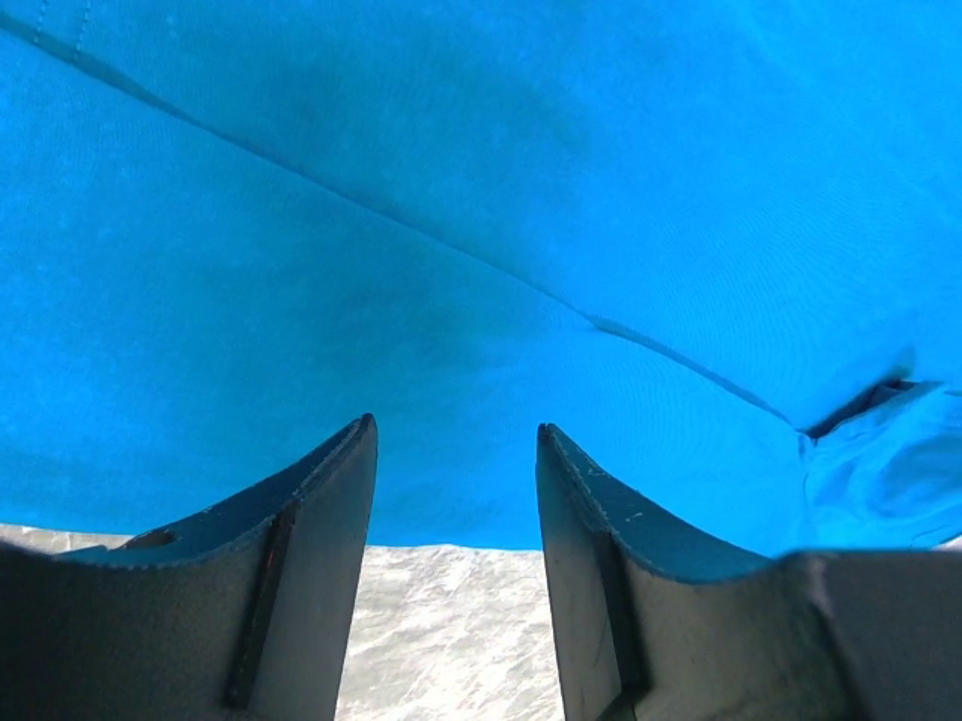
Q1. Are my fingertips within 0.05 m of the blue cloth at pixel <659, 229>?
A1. no

